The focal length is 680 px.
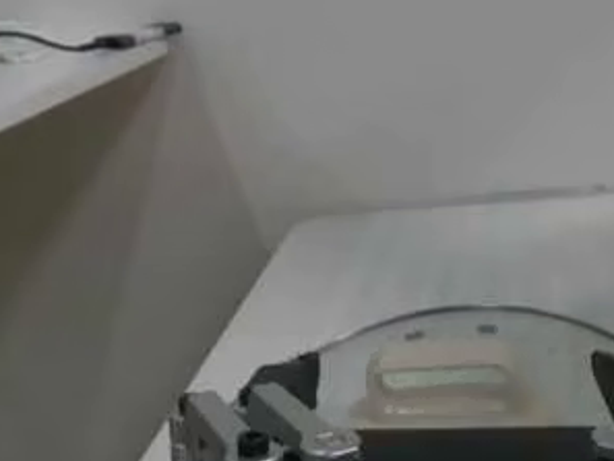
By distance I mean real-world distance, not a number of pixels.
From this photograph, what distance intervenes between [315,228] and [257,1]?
23.2cm

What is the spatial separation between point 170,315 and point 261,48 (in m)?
0.351

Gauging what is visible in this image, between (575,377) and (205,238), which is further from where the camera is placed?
(205,238)

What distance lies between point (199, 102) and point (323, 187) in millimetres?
155

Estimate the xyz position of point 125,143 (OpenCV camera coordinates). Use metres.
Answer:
(-0.192, -0.095, 0.775)

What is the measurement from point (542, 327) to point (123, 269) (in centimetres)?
54.0

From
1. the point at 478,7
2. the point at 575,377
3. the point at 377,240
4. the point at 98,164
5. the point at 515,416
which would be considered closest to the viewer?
the point at 515,416

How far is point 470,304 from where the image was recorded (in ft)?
1.683

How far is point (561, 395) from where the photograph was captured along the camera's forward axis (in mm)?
399

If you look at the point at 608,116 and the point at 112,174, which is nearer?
the point at 608,116

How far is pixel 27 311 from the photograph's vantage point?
36.06 inches

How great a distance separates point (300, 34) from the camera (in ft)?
2.191

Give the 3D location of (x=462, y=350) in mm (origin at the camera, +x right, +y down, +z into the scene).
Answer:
(84, 65, 363)

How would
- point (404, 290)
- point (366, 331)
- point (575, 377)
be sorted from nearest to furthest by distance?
point (575, 377) < point (366, 331) < point (404, 290)

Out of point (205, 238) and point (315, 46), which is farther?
point (205, 238)

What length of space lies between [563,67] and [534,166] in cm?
10.3

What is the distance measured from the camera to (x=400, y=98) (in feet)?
2.190

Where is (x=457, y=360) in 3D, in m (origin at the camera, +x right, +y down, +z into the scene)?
(0.081, 0.069, 0.356)

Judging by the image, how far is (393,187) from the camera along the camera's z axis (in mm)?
710

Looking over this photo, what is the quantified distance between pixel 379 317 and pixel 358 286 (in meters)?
0.057

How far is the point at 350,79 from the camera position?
673mm

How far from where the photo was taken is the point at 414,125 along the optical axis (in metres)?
0.675

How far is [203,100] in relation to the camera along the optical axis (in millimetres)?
728
